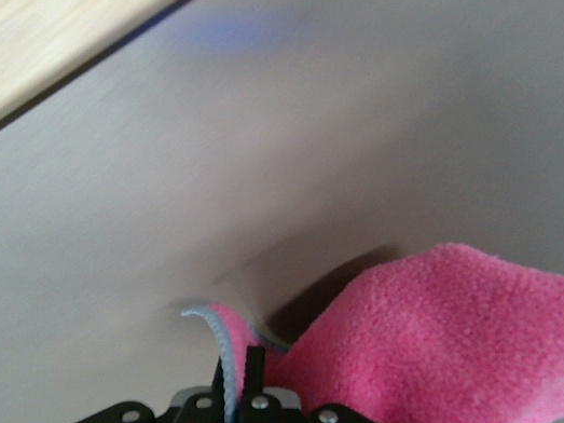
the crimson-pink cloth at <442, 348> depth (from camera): 13.2 cm
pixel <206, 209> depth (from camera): 15.6 cm
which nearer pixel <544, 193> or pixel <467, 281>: Pixel <467, 281>
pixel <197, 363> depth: 18.2 cm
